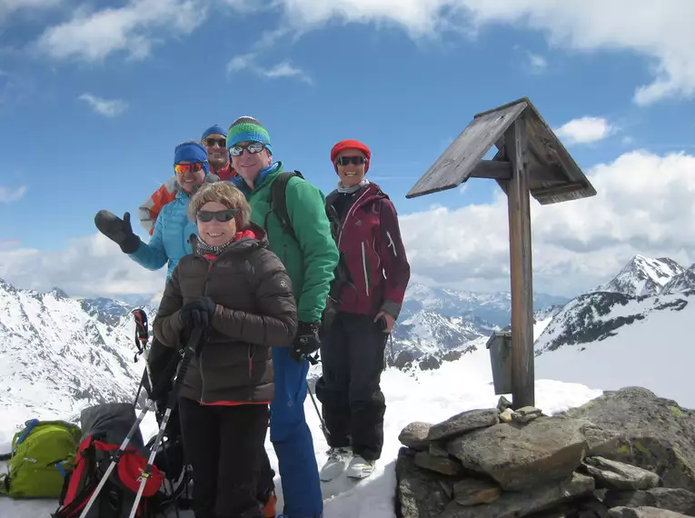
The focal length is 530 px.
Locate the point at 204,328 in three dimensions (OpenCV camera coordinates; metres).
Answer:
(-1.06, 0.52, 3.98)

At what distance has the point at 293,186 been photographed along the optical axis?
487cm

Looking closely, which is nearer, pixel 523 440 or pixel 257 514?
pixel 257 514

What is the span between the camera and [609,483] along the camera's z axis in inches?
197

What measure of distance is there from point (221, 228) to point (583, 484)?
4.03 metres

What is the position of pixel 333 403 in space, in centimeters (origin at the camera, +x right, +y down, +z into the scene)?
(-16, 168, 623)

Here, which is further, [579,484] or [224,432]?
[579,484]

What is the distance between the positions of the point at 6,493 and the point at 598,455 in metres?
6.30

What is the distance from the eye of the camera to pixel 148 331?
5.00 metres

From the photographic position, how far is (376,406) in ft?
19.3

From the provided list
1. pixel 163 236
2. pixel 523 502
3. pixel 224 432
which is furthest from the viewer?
pixel 163 236

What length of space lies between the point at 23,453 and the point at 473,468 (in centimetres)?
486

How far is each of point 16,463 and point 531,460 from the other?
5.41m

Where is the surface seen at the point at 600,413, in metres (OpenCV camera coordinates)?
(3.04, 1.86, 6.42)

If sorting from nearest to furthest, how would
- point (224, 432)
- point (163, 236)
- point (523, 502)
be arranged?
1. point (224, 432)
2. point (523, 502)
3. point (163, 236)

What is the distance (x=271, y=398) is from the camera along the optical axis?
416cm

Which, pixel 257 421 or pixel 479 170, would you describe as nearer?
pixel 257 421

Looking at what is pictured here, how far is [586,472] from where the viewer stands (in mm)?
5184

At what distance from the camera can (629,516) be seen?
4.28 metres

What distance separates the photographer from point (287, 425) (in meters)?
4.74

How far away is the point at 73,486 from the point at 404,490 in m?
3.10

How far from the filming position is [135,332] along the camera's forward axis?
16.4 feet

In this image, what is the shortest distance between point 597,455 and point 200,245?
446 cm
